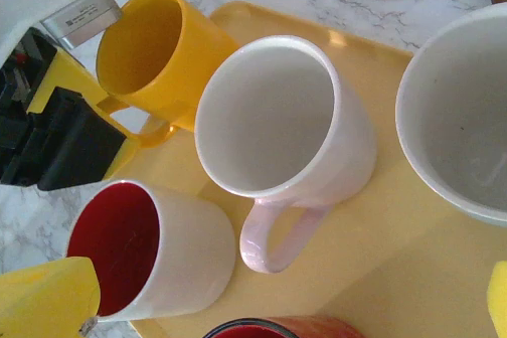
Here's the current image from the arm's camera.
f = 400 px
<question>To bring the wide white cup at 504,104 to the white mug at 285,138, is the motion to the right or to the left in the image?</question>
<answer>left</answer>
<question>The tray at 396,264 is the target. Which way does the wide white cup at 504,104 have to move in the image to reach it, right or left?</question>
<answer>left</answer>
<question>With the gripper not moving, is it right or left that the yellow cup at 160,55 must go in the image to align with it?</question>
<answer>right</answer>
<question>Considering only the image's vertical axis, to reach the white mug, which way does the yellow cup at 160,55 need to move?</question>
<answer>down</answer>
<question>With respect to the picture, does the yellow cup at 160,55 head down or up to reach the tray at 396,264?</question>
<answer>down</answer>
<question>On the screen, which way vertically is the wide white cup at 504,104 from the tray at 396,264? Up or down?</question>
<answer>up</answer>
